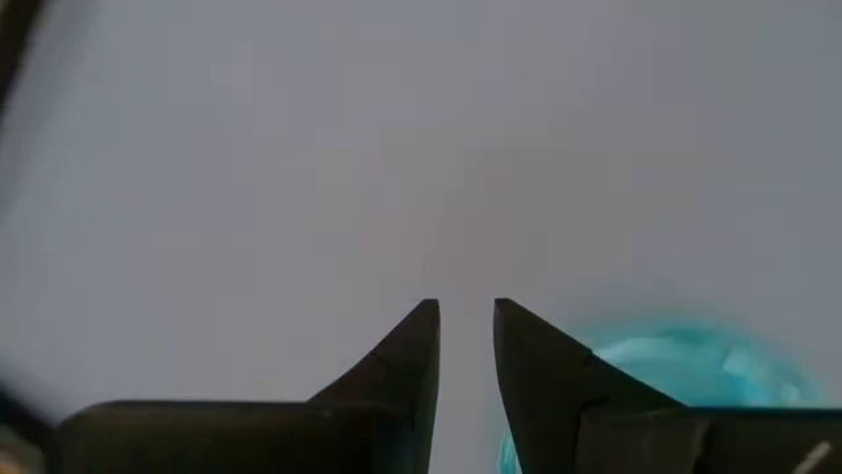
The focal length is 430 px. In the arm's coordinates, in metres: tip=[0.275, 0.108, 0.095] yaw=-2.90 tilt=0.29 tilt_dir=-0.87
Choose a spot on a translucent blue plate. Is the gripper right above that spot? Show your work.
Translucent blue plate: at (743, 377)
Where the gripper would land: (473, 260)
Offset right in the picture ~ 0.136 m
Offset up in the picture ~ -0.058 m
Picture right, in the arm's axes = (cos(yaw), sin(yaw)) = (cos(-2.90), sin(-2.90)) = (-0.971, -0.239)
Picture up, in the arm's axes = (-sin(yaw), cos(yaw)) = (0.239, -0.971)
Move = offset right * picture right + offset up * picture up = 0.136 * (-0.971, -0.239) + (-0.058) * (0.239, -0.971) = (-0.146, 0.024) m
Goal = tip + move = (0.275, 0.108) + (-0.146, 0.024) = (0.129, 0.132) m
Length of the move = sqrt((-0.146)**2 + 0.024**2) = 0.148 m
Lined up (within 0.02 m)? 0.148 >= 0.02, so no
